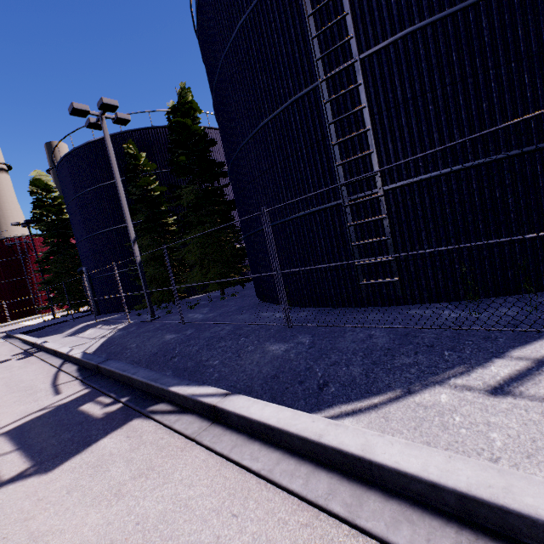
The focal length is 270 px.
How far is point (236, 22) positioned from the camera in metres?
8.60

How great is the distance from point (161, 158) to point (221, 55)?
1113cm

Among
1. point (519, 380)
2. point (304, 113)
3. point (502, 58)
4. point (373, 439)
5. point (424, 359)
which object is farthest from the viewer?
point (304, 113)

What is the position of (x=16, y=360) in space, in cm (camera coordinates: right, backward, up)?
(-1056, -1124, -367)

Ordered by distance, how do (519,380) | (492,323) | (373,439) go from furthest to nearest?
1. (492,323)
2. (519,380)
3. (373,439)

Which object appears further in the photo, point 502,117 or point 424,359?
point 502,117

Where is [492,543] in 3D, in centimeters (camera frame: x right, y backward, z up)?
(140, -173, -173)

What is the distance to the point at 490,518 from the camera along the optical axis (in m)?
1.81

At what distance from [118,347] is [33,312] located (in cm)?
4380

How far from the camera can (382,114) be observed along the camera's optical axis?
6.40 metres

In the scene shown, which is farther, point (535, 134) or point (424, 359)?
point (535, 134)

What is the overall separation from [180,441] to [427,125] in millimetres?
7576

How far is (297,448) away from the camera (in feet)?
9.42

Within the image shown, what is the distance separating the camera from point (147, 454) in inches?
136

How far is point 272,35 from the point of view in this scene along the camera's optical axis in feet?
25.2

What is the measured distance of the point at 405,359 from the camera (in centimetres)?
435

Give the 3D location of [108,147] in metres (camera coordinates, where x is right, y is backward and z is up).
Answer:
(-7.65, -12.71, 5.82)

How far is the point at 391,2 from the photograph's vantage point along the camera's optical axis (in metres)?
5.94

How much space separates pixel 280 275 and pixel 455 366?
13.4 feet

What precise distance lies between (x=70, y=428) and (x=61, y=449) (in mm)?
609

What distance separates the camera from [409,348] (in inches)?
182

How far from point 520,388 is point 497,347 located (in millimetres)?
910

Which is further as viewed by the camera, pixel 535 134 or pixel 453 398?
pixel 535 134
